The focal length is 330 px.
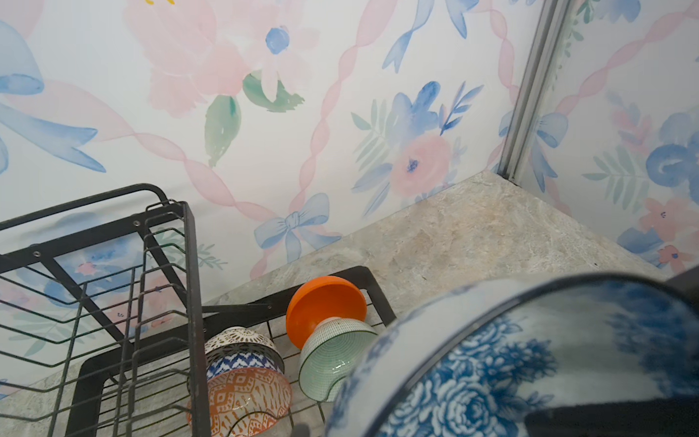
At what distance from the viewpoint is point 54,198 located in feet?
1.204

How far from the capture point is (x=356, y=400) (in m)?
0.068

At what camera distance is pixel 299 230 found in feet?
1.922

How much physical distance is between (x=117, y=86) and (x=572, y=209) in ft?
2.608

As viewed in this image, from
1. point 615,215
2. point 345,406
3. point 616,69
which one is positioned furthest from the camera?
point 615,215

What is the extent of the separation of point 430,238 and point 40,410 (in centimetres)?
66.1

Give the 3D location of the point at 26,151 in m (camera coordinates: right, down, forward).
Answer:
(-0.352, -0.068, 0.336)

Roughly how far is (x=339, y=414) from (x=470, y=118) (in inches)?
26.68

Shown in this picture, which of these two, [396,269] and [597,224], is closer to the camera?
[396,269]

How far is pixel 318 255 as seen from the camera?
0.610m

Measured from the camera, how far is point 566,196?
71.5 centimetres

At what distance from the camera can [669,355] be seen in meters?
0.094

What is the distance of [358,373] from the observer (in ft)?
0.252

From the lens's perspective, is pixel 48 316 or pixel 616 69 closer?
pixel 48 316

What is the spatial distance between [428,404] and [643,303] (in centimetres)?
6.8

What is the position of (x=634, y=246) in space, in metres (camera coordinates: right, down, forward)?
(0.502, 0.050, 0.635)

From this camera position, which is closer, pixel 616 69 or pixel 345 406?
pixel 345 406

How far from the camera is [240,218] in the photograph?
513 mm

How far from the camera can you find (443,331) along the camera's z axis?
6.6cm

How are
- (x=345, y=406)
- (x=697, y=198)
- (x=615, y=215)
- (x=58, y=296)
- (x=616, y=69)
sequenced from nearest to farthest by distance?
(x=345, y=406) → (x=58, y=296) → (x=697, y=198) → (x=616, y=69) → (x=615, y=215)

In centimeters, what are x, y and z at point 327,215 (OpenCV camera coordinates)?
(-4.3, -0.2, 60.5)

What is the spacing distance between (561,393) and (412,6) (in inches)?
19.91

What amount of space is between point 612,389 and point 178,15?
1.463ft
